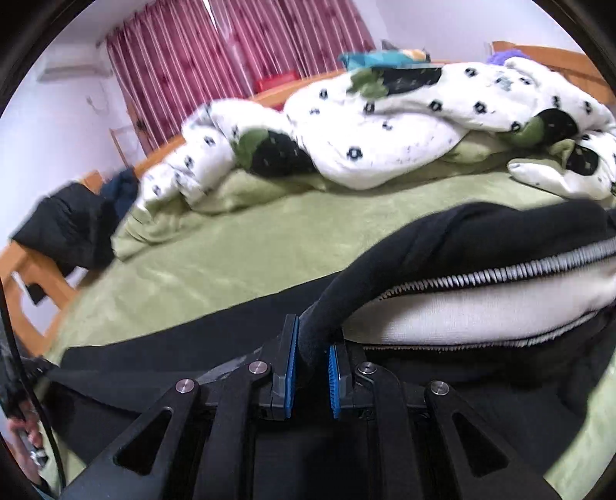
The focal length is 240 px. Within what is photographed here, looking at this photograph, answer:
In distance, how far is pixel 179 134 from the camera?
1727mm

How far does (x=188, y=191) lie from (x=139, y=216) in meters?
0.227

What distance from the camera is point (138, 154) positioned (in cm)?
177.6

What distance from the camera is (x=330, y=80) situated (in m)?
0.441

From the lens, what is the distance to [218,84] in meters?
1.526

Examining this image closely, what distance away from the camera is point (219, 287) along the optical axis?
1.070 ft

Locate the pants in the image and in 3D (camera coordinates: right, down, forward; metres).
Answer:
(442, 246), at (0.046, -0.006, 0.075)

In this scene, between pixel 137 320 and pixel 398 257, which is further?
pixel 137 320

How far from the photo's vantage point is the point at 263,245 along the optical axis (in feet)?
1.231

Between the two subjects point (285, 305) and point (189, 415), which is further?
point (285, 305)

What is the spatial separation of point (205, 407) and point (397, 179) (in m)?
0.421

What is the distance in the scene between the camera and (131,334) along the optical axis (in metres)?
0.313

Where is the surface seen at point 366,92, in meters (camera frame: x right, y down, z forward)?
(0.109, -0.341, 0.380)

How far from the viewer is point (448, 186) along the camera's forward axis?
0.349 m

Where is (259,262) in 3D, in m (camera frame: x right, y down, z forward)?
(-0.078, 0.000, 0.342)

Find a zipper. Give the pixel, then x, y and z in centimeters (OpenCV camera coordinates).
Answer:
(501, 272), at (7.1, 0.4, 6.9)

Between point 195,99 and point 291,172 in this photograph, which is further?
point 195,99

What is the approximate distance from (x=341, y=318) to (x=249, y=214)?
1.475 feet

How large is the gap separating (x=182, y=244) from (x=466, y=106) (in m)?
0.665
